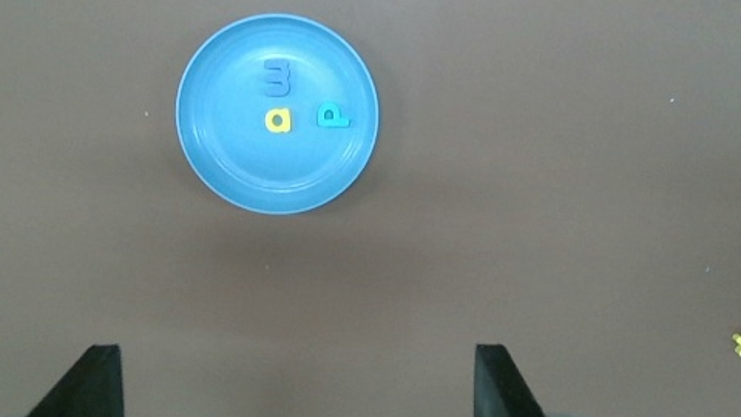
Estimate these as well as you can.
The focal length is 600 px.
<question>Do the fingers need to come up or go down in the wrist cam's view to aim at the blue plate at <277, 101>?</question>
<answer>Up.</answer>
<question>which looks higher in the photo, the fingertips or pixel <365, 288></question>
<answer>Pixel <365, 288>.</answer>
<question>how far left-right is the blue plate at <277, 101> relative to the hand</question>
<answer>Left 2.0 inches.</answer>
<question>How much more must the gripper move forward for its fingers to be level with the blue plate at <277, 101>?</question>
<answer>17.4 inches.</answer>
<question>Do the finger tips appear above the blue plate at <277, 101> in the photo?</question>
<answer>No.</answer>
